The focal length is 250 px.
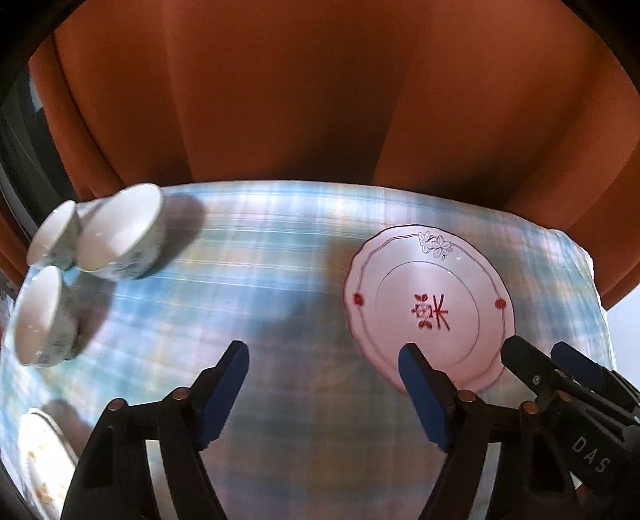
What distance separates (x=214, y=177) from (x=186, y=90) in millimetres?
144

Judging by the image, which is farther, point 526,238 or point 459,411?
point 526,238

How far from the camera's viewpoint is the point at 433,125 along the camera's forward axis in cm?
21.1

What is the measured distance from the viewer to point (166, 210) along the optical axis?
28.2 cm

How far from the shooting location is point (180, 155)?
0.275m

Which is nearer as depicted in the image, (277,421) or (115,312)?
(277,421)

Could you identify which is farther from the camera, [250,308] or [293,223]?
[293,223]

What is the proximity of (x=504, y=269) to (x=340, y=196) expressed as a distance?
0.770 feet

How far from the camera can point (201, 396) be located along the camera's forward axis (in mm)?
68

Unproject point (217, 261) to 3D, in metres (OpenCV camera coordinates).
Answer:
(-0.112, -0.019, 0.244)

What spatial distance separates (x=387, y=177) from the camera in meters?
0.287

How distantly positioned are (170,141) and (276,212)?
0.629 ft

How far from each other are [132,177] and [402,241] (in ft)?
1.367

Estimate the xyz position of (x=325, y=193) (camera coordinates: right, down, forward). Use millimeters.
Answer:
(4, -106, 290)

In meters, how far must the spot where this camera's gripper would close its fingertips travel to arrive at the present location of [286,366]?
0.078

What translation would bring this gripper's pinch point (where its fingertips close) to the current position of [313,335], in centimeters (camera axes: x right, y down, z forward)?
(-0.8, 1.3, 7.8)

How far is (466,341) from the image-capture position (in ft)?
0.659

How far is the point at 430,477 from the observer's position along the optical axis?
0.141m

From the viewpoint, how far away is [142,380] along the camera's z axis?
170 millimetres

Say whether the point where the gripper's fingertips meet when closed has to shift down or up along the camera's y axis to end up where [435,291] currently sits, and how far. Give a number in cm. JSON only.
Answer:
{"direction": "up", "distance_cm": 2.3}

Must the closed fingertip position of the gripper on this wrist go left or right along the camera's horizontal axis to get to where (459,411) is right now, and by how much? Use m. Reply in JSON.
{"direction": "right", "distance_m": 0.045}

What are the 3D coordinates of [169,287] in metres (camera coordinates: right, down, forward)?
(-0.161, 0.008, 0.224)

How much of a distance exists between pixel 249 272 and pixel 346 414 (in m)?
0.160

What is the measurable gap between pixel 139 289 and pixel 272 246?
0.532 feet

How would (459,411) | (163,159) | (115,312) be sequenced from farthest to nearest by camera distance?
(163,159)
(115,312)
(459,411)

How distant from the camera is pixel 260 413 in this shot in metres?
0.170

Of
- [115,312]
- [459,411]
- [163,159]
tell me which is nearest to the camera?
[459,411]
